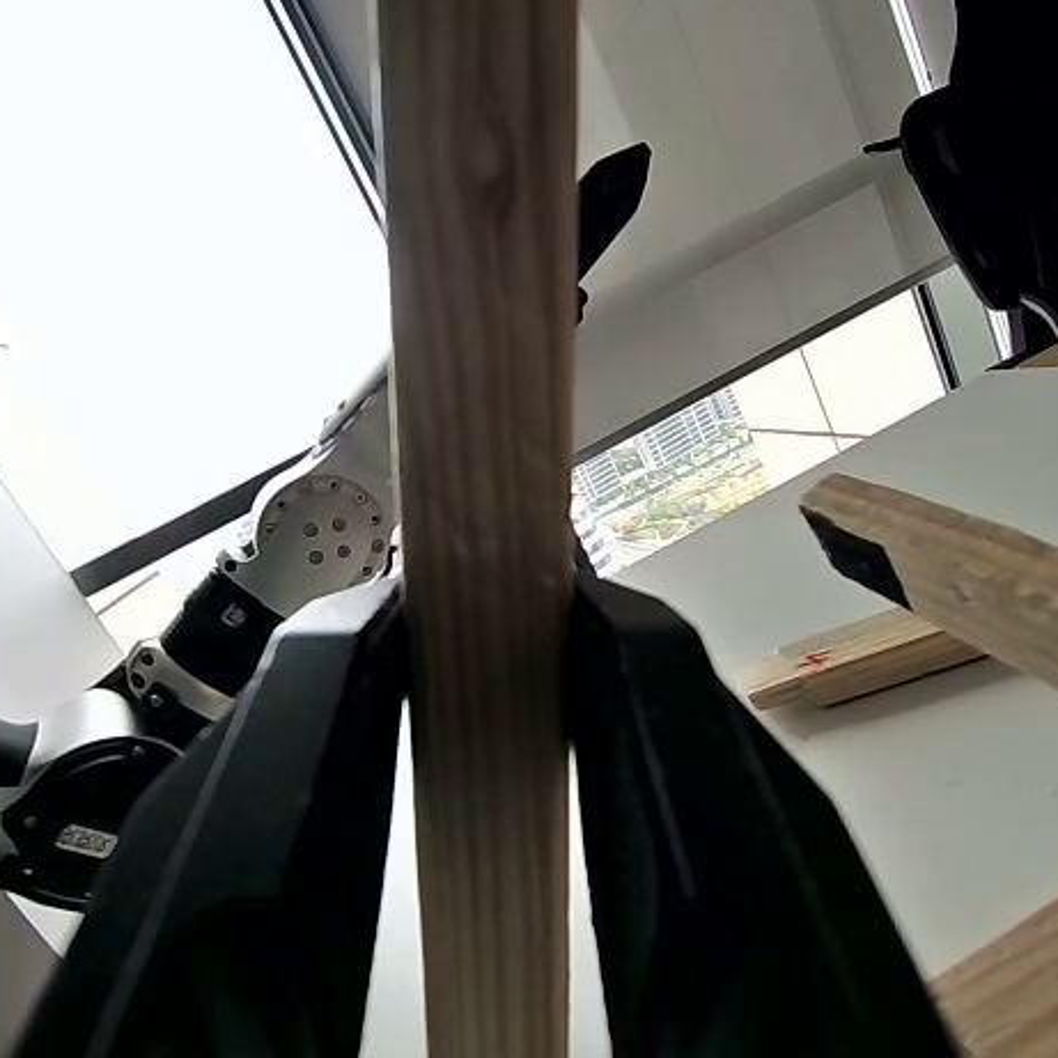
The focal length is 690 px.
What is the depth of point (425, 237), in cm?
8.1
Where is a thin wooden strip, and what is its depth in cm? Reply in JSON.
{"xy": [478, 30], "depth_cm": 7.5}
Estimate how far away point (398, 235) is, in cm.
8.1
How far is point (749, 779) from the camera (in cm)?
6.2
